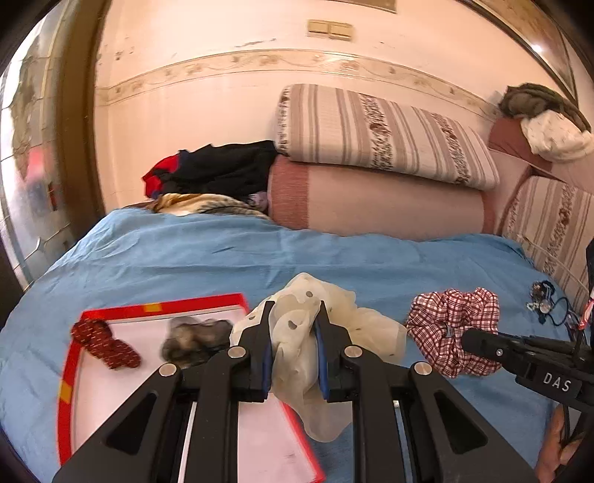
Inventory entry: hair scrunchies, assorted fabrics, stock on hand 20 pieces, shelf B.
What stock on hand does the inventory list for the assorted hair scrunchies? 20 pieces
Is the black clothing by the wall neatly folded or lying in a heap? It is lying in a loose heap.
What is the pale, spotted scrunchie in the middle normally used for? Tying back hair
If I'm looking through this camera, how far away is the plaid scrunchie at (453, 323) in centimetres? 14.0
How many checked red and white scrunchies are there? There is one checked red and white scrunchie.
